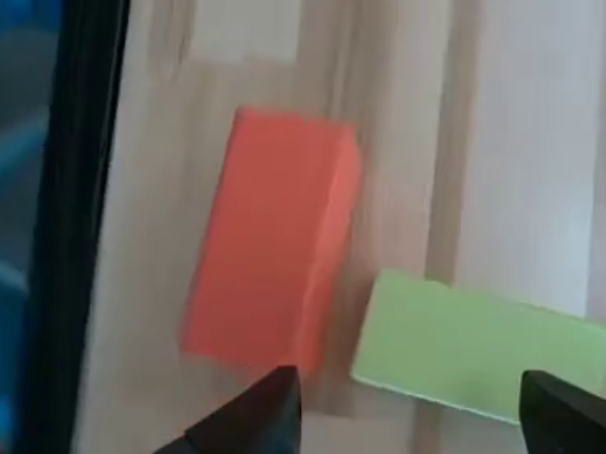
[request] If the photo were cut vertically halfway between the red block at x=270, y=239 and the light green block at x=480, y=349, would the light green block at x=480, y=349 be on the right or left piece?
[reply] right
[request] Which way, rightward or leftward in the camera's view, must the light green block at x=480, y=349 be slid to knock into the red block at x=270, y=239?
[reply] leftward
